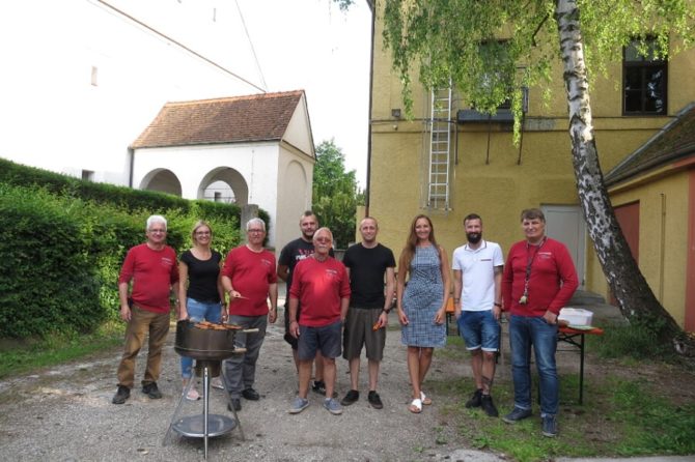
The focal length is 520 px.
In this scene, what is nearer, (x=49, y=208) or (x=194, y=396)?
(x=194, y=396)

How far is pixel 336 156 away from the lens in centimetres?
4959

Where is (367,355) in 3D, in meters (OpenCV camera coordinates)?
(0.20, 1.21, 4.98)

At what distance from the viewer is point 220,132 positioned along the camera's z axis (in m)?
20.3

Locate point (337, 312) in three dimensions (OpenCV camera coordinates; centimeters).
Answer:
(-9, 75, 476)

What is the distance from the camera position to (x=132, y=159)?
21297 mm

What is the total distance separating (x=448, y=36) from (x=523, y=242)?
16.1ft

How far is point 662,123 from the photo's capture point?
11.5 metres

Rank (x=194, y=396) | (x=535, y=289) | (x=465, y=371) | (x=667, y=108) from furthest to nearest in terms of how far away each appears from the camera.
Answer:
1. (x=667, y=108)
2. (x=465, y=371)
3. (x=194, y=396)
4. (x=535, y=289)

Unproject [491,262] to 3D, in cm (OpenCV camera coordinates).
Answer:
(132, 29, 472)

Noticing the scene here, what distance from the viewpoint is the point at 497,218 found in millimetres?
12109

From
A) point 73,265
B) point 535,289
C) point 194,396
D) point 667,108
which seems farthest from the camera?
point 667,108

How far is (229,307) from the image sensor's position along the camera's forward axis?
16.3 feet

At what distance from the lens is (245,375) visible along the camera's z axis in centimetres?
518

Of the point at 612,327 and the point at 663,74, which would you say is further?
the point at 663,74

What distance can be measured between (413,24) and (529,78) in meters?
2.90

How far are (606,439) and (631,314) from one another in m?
3.29

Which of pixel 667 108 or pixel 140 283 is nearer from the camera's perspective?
pixel 140 283

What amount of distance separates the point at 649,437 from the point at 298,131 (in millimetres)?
18518

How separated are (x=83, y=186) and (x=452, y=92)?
9936 millimetres

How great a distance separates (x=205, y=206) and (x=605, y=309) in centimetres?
1236

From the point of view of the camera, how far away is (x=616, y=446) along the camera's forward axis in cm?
404

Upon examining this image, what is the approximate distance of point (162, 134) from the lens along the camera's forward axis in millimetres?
21359
